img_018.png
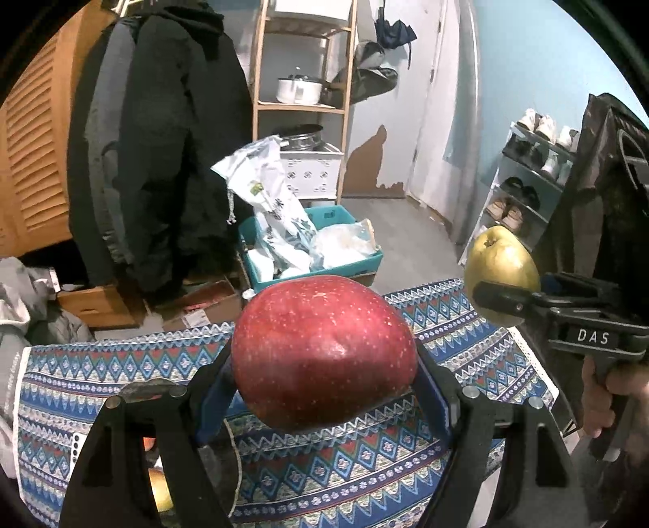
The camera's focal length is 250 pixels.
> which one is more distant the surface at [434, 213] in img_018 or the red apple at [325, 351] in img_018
The surface at [434, 213] in img_018.
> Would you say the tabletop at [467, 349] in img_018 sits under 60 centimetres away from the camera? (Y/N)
Y.
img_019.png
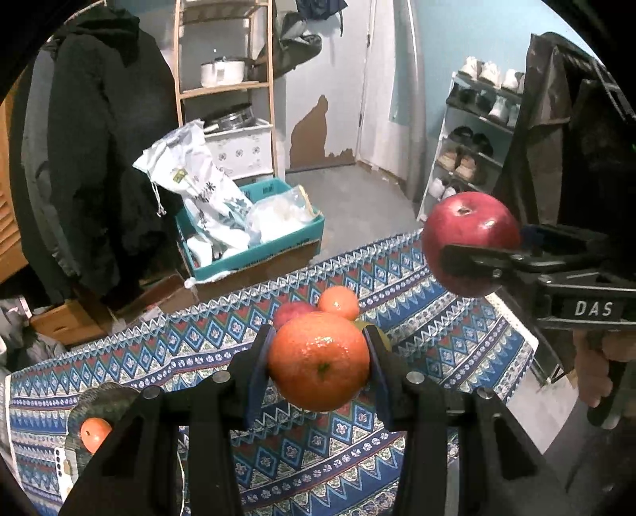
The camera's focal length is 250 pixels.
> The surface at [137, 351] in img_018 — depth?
33 centimetres.
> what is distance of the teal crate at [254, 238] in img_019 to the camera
59 centimetres.
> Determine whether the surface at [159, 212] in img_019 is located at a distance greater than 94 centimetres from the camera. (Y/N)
N.
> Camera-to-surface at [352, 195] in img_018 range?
182 centimetres.
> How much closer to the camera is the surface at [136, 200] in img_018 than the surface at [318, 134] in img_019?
121 centimetres.
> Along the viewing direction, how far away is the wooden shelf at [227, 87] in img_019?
54 centimetres.
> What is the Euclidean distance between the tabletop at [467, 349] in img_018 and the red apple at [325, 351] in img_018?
50 centimetres.
